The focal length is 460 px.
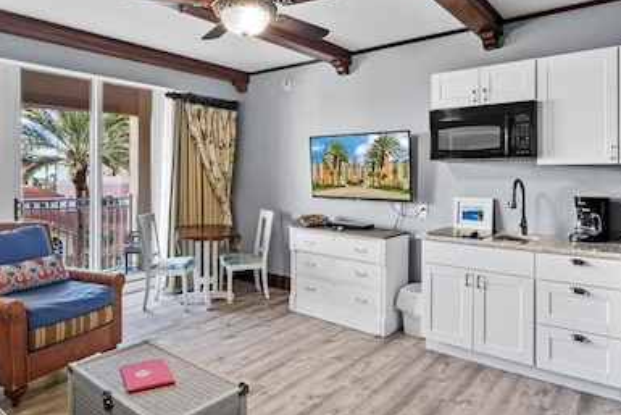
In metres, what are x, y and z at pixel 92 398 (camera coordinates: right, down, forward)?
(-0.98, 0.84, 2.05)

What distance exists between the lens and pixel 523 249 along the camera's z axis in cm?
320

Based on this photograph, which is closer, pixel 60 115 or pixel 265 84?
pixel 60 115

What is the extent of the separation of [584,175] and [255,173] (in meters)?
3.32

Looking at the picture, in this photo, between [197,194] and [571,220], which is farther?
[197,194]

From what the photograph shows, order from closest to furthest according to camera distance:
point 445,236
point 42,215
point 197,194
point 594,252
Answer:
point 594,252
point 445,236
point 42,215
point 197,194

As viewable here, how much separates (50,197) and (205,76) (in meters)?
2.10

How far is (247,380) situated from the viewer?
3.09m

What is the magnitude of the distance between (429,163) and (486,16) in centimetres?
133

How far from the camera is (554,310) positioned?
3.13 m

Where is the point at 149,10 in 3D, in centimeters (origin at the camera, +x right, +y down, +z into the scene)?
(-122, -148, 326)

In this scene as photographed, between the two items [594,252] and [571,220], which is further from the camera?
[571,220]

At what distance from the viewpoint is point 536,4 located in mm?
3388

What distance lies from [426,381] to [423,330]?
571mm

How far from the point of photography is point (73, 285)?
3115mm

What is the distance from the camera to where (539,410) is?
288 cm

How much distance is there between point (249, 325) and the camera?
4.09m

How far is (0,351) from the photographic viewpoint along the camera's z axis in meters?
2.54

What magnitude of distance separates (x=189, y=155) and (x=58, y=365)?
2722 millimetres

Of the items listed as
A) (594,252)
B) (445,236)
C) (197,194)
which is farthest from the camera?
(197,194)

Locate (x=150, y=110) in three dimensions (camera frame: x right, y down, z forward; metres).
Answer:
(-1.76, -1.07, 4.85)

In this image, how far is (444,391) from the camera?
3066 millimetres

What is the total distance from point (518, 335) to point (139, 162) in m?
3.86
